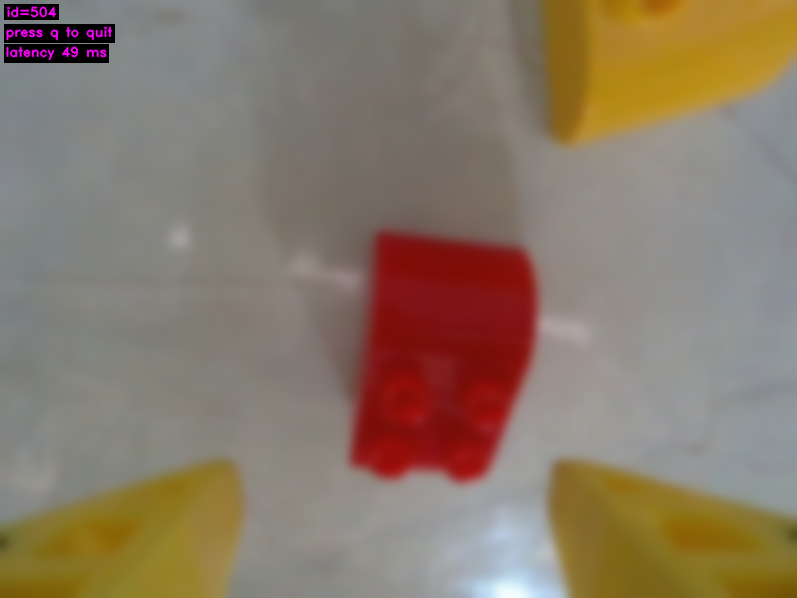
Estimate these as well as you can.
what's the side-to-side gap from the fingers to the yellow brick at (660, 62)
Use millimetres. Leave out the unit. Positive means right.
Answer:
37
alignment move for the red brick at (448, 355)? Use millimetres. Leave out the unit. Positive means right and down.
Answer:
(10, -23)
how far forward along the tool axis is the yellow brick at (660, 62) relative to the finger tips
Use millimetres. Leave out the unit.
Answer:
8
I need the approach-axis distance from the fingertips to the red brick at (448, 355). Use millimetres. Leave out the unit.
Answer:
9
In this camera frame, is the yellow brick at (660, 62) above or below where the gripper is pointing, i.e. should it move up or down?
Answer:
up
